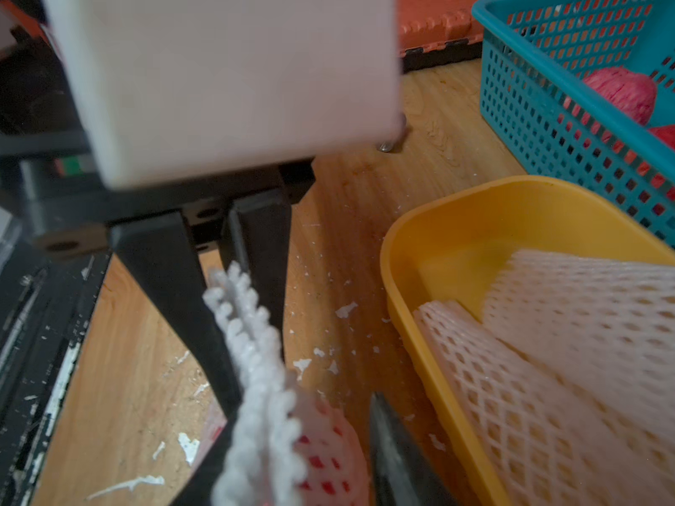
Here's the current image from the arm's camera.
Find the depth of point <392, 154>. No need to be exact.
35 centimetres.
What's the camera's distance to point <575, 152>? No need to be exact.
24 centimetres.
From the camera's point of view, is point <47, 388> or point <501, 16> farther away?
Point <501, 16>.
Estimate the true distance between point <490, 423> and point <575, 152>. No need to be exact.
21 centimetres.
What's the length of the vector from point <423, 472> to point <392, 154>? No need to be exact.
33 centimetres.
Point <423, 472> vs point <51, 306>, which is nearer the lens?
Point <423, 472>.
Camera-to-point <490, 423> range? No need to be exact.
15 centimetres.
If I drew a straight line from point <501, 16> to point <47, 388>, how long would it be? No need to be exact.
55 centimetres.
